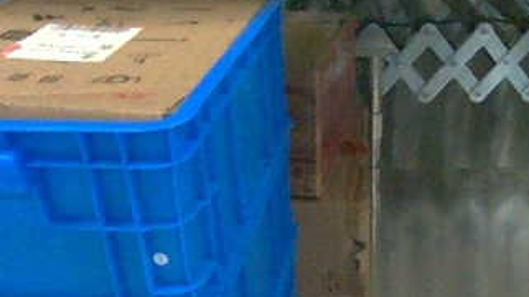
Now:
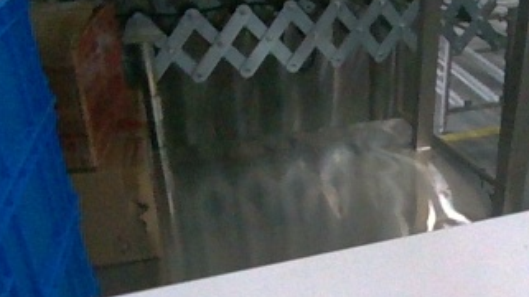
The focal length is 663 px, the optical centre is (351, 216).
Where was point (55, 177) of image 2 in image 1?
[280, 211]
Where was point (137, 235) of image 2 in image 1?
[348, 273]
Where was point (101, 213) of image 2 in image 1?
[315, 246]
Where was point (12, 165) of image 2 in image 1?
[248, 209]
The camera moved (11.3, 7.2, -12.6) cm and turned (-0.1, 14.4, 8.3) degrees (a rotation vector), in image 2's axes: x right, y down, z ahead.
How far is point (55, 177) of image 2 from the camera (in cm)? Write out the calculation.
Same point in image 1: (280, 211)
Lens distortion: small
Without the rotation = (280, 211) rotated by (0.1, -14.4, -8.3) degrees = (104, 233)
Disparity in y = 233 − 177 = 56 px
Pixels from centre = 233 − 216 = 17 px
Depth = (focal length × move down − pixels from centre × move ahead) ÷ disparity = (663 × 7.2 − 17 × (-12.6)) ÷ 56 = (4773.6 − (-214.2)) ÷ 56 = 4987.8 ÷ 56 = 89.1 cm
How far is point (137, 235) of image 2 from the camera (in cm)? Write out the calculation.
Same point in image 1: (348, 273)
Lens distortion: small
Without the rotation = (348, 273) rotated by (0.1, -14.4, -8.3) degrees = (187, 286)
Disparity in y = 286 − 235 = 51 px
Pixels from centre = 286 − 216 = 70 px
Depth = (focal length × move down − pixels from centre × move ahead) ÷ disparity = (663 × 7.2 − 70 × (-12.6)) ÷ 51 = (4773.6 − (-882)) ÷ 51 = 5655.6 ÷ 51 = 110.9 cm
